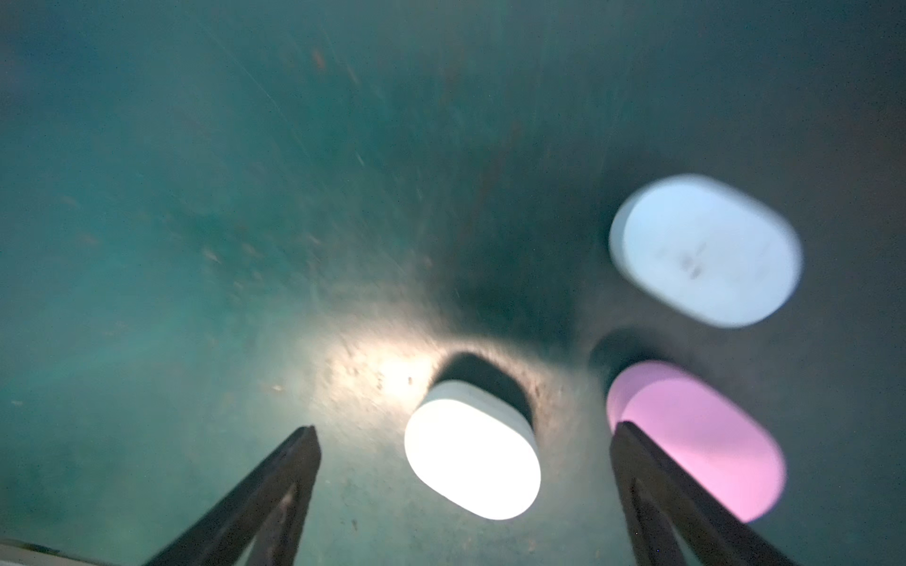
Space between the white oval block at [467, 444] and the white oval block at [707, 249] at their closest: 3in
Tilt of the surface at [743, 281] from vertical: 87°
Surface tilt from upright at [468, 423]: 83°
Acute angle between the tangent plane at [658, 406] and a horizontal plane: 5°
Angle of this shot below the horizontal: 78°
